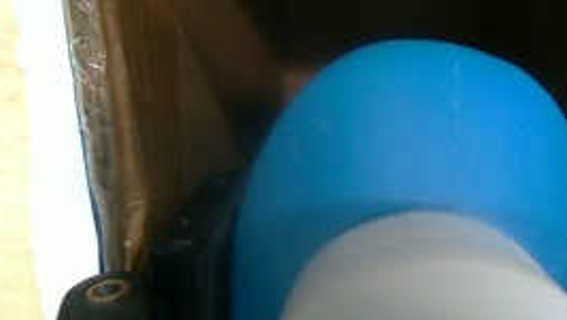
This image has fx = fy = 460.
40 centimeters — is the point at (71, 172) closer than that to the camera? yes
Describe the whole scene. A smooth, rounded blue object with a ridged white cap-like part fills much of the right side, in front of a dark brown background. On the left, a brown edge with a shiny, wrinkled covering runs down the picture, with a bright white strip and a pale surface beyond it. Black parts, one with a round metal fitting, are visible at the lower left.
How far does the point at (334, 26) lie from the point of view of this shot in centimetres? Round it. Estimated at 22 centimeters.
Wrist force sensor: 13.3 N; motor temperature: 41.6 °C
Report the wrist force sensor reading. The wrist force sensor reads 13.3 N.
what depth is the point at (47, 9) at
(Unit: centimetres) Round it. I'd say 24 centimeters.
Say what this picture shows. It shows a close-up of a rounded blue object with a ridged white part like a cap, next to a brown surface and some black parts.
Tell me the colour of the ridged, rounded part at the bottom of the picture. It is white, looking slightly grey in the shade.
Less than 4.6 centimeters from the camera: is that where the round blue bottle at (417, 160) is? no
